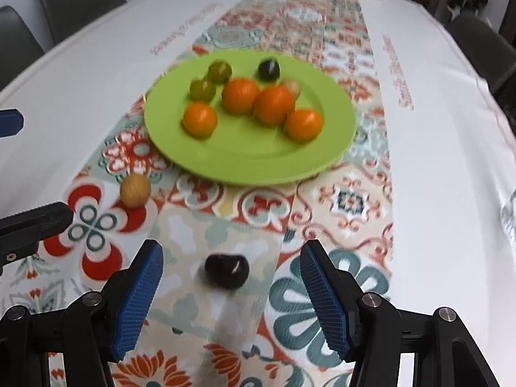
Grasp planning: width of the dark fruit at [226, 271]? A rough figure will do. 3 cm
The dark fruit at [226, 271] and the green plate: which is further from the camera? the green plate
